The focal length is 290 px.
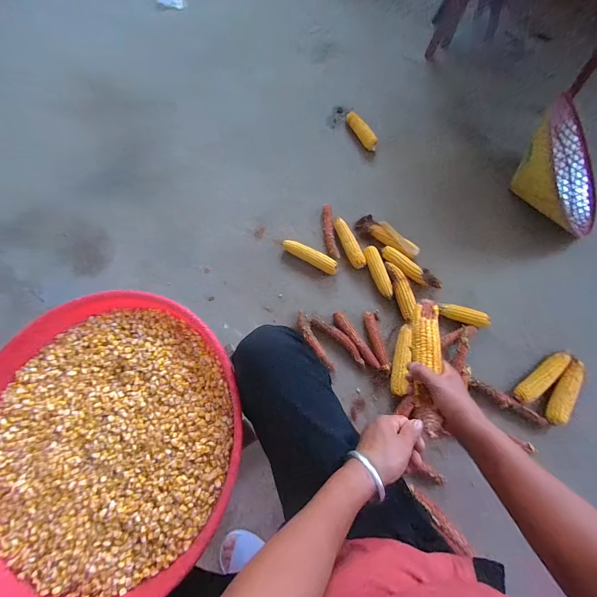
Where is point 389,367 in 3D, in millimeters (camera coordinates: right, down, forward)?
(272, 205, 852)

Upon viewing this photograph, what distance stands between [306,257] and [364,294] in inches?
8.98

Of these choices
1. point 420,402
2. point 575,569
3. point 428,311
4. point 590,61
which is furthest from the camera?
point 590,61

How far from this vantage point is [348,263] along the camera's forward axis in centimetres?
97.4

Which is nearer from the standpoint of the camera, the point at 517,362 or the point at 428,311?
the point at 428,311

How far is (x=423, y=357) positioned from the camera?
1.587 feet

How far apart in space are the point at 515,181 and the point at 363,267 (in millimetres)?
614

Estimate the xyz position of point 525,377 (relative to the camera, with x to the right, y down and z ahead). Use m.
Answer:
(0.700, 0.244, 0.884)

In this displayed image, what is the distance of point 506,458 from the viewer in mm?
365

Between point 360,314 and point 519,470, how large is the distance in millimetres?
589

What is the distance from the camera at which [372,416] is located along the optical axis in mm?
829

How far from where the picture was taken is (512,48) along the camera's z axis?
4.175 feet

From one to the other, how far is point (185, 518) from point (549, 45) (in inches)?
75.64

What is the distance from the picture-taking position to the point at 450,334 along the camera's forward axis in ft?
2.871

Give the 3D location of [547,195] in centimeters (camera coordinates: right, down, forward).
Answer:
(77.3, -31.9, 88.9)

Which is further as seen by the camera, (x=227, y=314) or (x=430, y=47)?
(x=430, y=47)

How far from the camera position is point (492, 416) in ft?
2.658

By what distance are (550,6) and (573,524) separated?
1.723 metres

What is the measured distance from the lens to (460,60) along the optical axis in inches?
52.38

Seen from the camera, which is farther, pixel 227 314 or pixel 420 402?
pixel 227 314

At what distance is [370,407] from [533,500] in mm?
506

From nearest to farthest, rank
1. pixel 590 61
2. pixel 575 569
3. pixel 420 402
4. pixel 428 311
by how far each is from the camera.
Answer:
pixel 575 569 < pixel 420 402 < pixel 428 311 < pixel 590 61

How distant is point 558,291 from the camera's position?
1.006 metres
